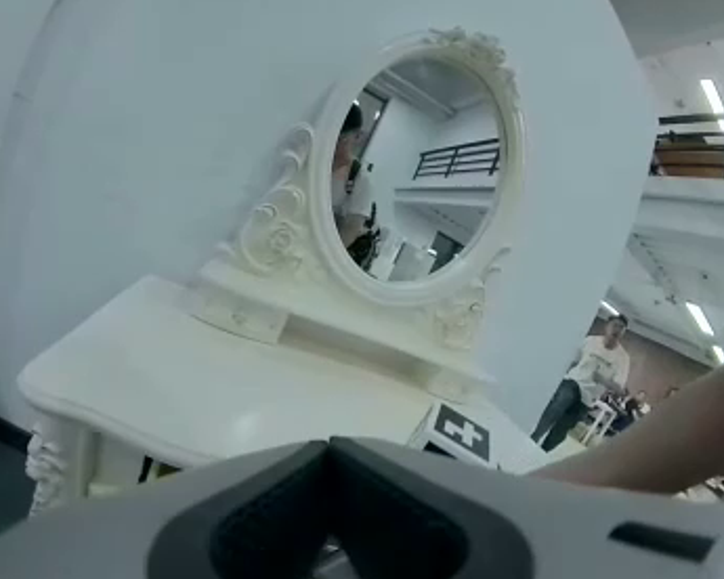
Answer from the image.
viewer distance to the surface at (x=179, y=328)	47.1 cm
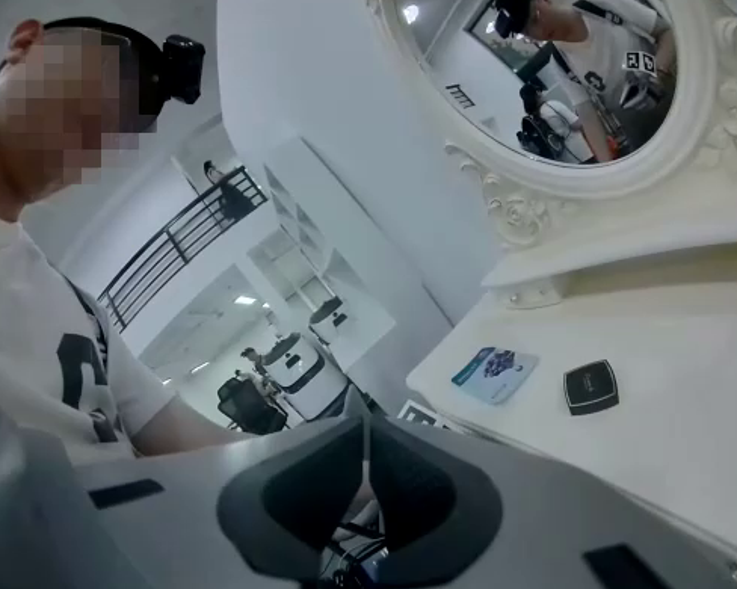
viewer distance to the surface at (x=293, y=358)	222.0 cm
